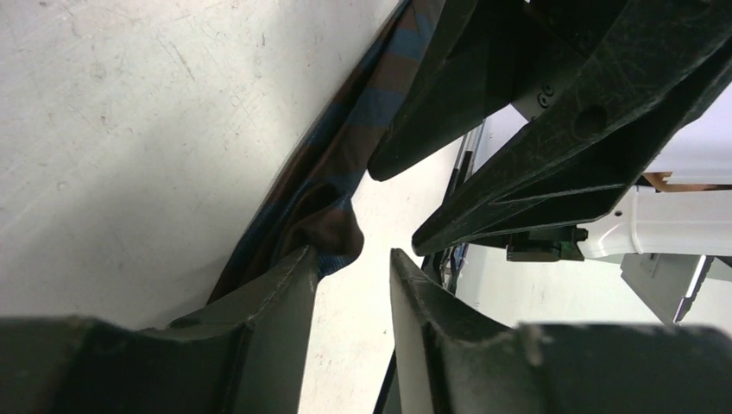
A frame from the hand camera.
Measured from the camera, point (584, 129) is 104mm away.
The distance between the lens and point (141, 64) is 91mm.
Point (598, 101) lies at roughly 99mm from the camera.
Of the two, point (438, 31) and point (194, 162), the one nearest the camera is point (194, 162).
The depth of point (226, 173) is 122mm.
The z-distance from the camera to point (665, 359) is 31mm.
